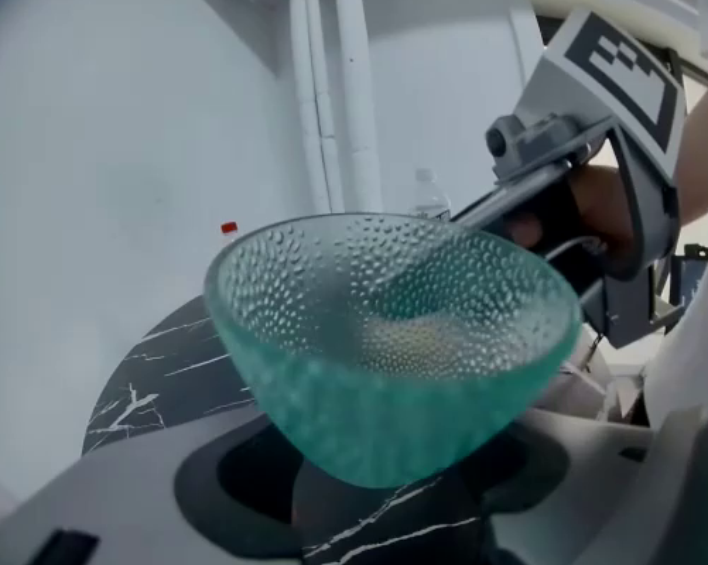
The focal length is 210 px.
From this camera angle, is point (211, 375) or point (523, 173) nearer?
point (523, 173)

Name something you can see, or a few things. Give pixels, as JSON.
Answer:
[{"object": "cup", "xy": [387, 346]}]

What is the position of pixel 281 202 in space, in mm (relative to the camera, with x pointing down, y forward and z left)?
(-374, 950, 337)

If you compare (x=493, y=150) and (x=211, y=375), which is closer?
(x=493, y=150)

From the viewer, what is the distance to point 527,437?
0.127 ft

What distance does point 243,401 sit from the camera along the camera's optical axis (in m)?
0.195

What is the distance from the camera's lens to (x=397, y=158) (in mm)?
752

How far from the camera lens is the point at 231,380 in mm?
225

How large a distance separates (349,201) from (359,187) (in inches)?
2.57

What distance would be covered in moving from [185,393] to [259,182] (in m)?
0.855

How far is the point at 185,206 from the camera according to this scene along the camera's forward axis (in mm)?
584

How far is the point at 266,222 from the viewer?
88.4cm

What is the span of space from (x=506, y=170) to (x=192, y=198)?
82.8 cm

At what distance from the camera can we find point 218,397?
0.202m

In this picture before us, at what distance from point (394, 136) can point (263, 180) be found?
1.853 ft

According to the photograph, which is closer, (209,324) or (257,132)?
(209,324)

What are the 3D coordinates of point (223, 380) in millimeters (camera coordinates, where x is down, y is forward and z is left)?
(118, 226, 161)

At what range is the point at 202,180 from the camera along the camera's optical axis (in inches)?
24.46
